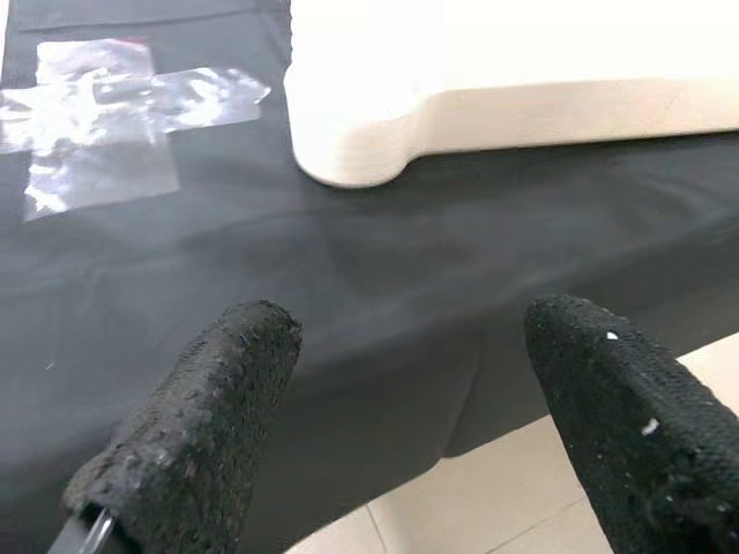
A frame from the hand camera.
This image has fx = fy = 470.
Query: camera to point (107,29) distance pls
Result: 0.269 m
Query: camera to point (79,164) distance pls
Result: 0.199 m
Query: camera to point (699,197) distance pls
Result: 0.220 m
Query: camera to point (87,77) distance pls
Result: 0.236 m
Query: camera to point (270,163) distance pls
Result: 0.210 m
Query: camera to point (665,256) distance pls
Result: 0.203 m
